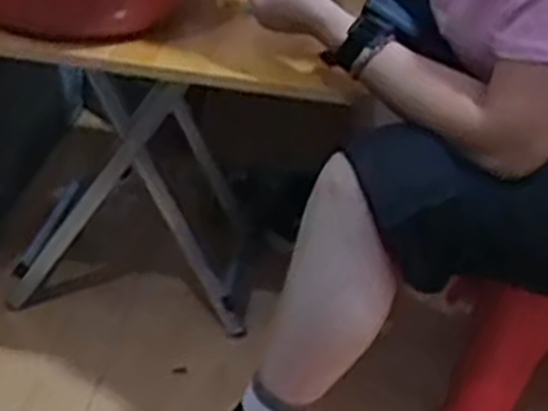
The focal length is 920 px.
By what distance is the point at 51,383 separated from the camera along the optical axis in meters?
1.259

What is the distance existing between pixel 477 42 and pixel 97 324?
763 millimetres

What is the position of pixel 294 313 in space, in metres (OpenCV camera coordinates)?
(0.022, 0.115, 1.000)

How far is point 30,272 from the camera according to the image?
1.334m

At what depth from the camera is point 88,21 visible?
41.21 inches

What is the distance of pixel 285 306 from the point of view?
100.1 cm

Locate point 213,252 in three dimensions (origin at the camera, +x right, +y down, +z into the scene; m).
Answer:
(-0.095, 0.073, 1.444)

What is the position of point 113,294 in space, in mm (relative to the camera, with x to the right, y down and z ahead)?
(-250, 139, 1433)

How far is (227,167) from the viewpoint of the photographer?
1526mm

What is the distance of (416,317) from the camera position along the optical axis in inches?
56.46

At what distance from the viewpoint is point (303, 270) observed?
97.0cm

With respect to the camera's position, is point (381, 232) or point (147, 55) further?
point (147, 55)

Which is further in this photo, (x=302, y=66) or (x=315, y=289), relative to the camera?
(x=302, y=66)

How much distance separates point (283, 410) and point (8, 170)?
0.662 m

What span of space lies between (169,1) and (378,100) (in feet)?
0.913

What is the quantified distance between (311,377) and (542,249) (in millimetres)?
282

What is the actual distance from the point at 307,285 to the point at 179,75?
273 mm

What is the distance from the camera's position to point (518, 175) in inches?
36.40

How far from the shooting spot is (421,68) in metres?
0.900

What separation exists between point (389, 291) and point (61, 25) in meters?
0.476
